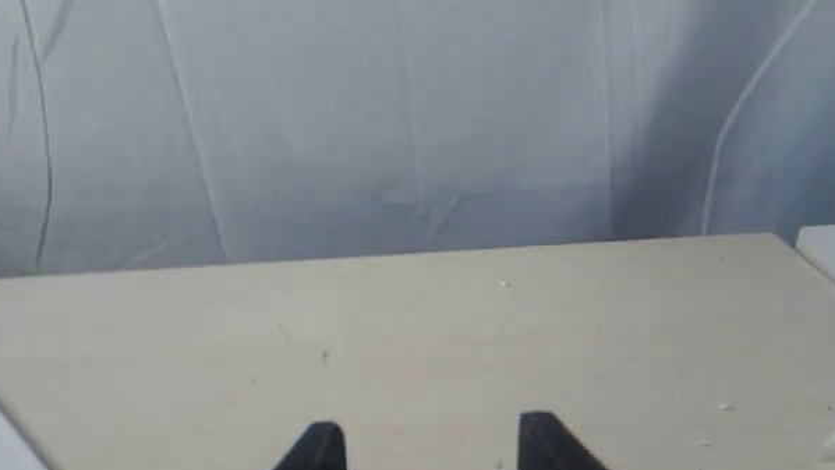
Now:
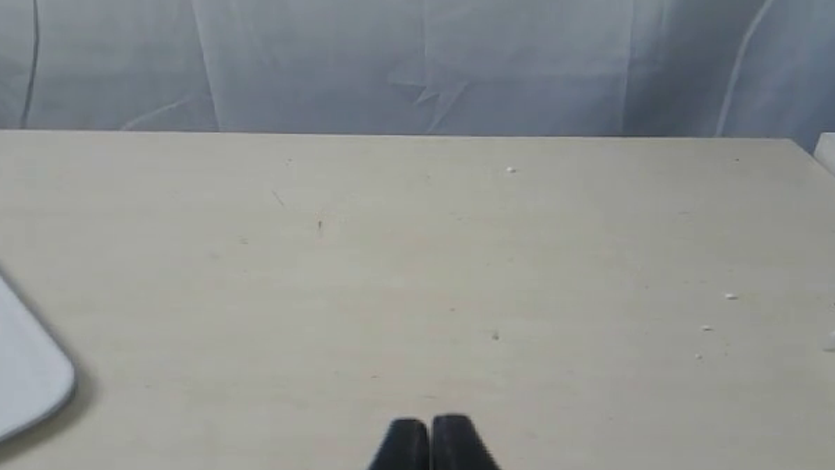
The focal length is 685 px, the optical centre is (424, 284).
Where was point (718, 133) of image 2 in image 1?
[703, 231]
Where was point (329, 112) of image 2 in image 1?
[329, 231]
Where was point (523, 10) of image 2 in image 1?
[506, 129]
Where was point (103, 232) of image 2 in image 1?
[118, 378]
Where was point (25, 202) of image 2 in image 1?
[42, 352]
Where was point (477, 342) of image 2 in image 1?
out of view
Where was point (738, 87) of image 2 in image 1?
[717, 184]
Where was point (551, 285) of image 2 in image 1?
[551, 406]
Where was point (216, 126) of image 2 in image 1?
[222, 251]
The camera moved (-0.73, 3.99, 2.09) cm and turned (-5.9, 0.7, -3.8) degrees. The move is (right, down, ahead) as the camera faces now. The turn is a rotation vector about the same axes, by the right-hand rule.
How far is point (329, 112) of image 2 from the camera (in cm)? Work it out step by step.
Match in image 1: (329, 231)
Lens distortion: small
Without the rotation = (329, 231) rotated by (5.9, -0.7, 3.8) degrees = (325, 153)
Shift in y = 153 − 112 = 41 px
Pixels from centre = 153 − 284 = -131 px
Depth = (focal length × move down − pixels from centre × move ahead) / shift = (685 × 3.99 − (-131) × 2.09) / 41 = (2733.15 − (-273.79)) / 41 = 3006.94 / 41 = 73.3 cm
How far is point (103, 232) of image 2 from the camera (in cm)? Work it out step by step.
Match in image 1: (118, 378)
Lens distortion: small
Without the rotation = (118, 378) rotated by (5.9, -0.7, 3.8) degrees = (107, 287)
Shift in y = 287 − 232 = 55 px
Pixels from centre = 287 − 284 = 3 px
Depth = (focal length × move down − pixels from centre × move ahead) / shift = (685 × 3.99 − 3 × 2.09) / 55 = (2733.15 − 6.27) / 55 = 2726.88 / 55 = 49.6 cm
